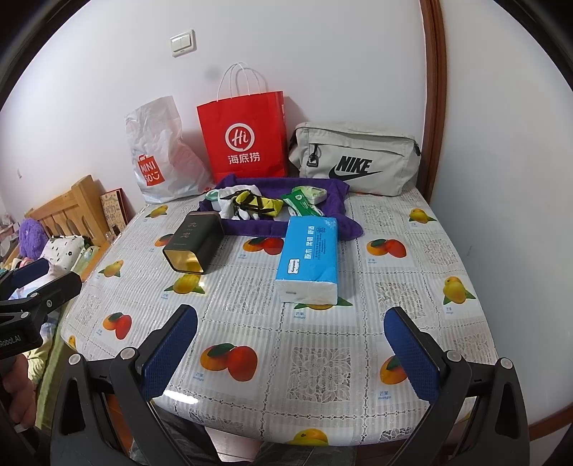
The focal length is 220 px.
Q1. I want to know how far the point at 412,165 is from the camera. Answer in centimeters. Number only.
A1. 54.1

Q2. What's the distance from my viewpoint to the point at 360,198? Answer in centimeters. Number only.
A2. 55.2

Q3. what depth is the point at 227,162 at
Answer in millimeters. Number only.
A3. 606

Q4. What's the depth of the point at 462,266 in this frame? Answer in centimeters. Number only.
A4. 35.0

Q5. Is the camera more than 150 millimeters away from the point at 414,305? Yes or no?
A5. Yes

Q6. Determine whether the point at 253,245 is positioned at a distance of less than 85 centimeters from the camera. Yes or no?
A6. Yes

